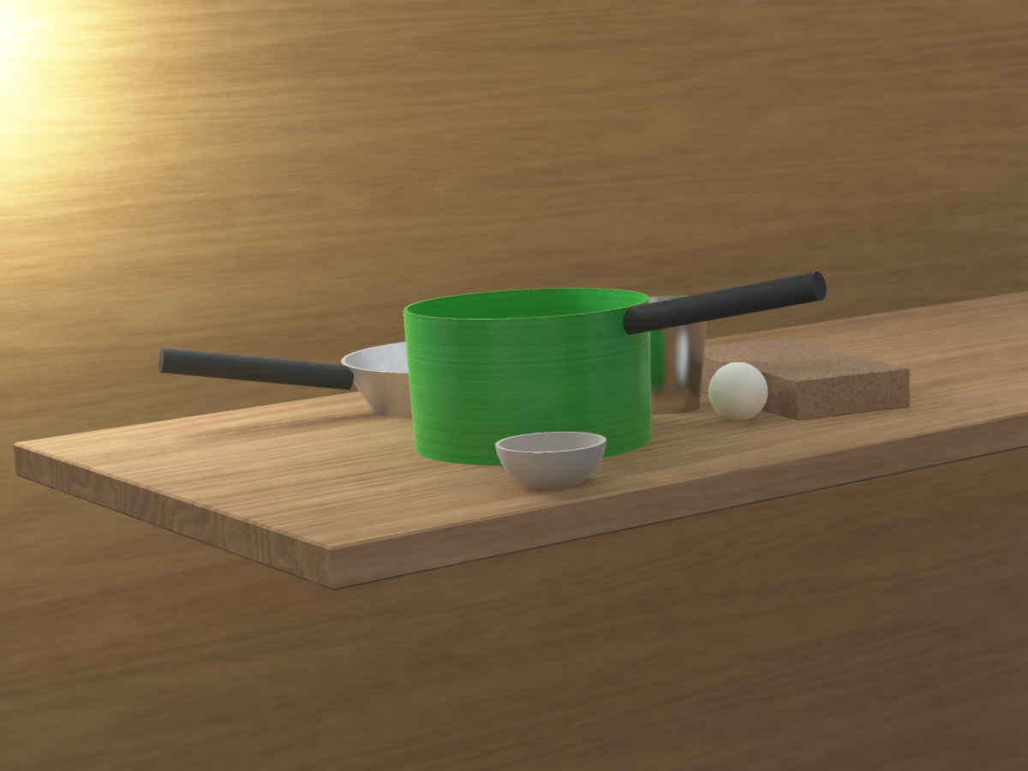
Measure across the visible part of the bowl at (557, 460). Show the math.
True size ≈ 7.2 cm
Edges: (500, 460), (600, 460)
Size in pixels = 600 − 500 = 100 px
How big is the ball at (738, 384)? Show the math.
True size ≈ 4.9 cm
Edges: (738, 362), (738, 421)
Size in pixels = 421 − 362 = 59 px
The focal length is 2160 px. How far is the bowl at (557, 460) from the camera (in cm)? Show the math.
Depth = focal length × true size ÷ size in pixels = 2160 × 7.2 ÷ 100 = 155.5 cm
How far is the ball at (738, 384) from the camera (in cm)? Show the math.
Depth = focal length × true size ÷ size in pixels = 2160 × 4.9 ÷ 59 = 179.4 cm
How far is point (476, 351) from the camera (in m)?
1.664
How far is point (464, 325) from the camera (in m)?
1.664
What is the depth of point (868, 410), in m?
1.828
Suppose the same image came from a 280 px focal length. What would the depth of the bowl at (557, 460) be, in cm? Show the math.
Depth = focal length × true size ÷ size in pixels = 280 × 7.2 ÷ 100 = 20.2 cm
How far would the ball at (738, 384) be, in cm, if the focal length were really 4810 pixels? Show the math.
Depth = focal length × true size ÷ size in pixels = 4810 × 4.9 ÷ 59 = 399.5 cm
